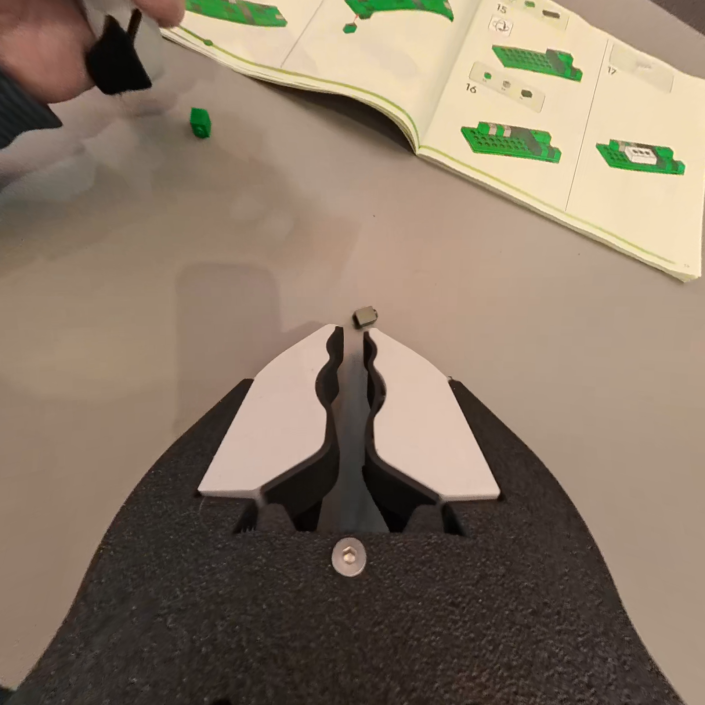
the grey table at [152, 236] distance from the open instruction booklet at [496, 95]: 23 cm
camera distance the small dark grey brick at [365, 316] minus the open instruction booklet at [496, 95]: -4 cm
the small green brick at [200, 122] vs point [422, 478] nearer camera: point [422, 478]
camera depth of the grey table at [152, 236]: 15 cm
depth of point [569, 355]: 17 cm
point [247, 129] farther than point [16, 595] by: 5 cm
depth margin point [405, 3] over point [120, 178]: 3 cm
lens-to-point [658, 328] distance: 19 cm
